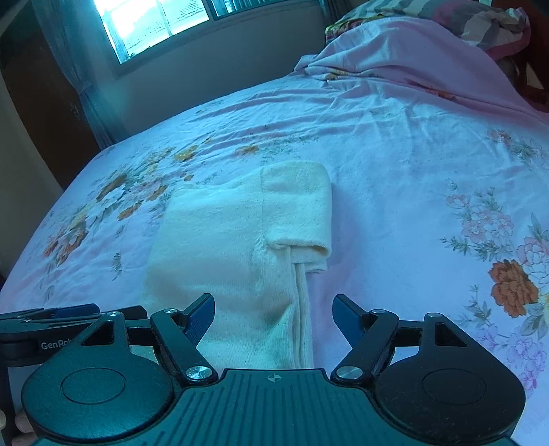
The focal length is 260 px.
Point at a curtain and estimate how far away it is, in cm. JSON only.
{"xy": [85, 85], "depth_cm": 129.5}
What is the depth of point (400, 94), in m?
0.468
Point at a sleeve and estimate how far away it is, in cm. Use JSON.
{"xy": [298, 205], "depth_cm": 27.2}
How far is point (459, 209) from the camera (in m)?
0.238
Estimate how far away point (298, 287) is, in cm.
22.5
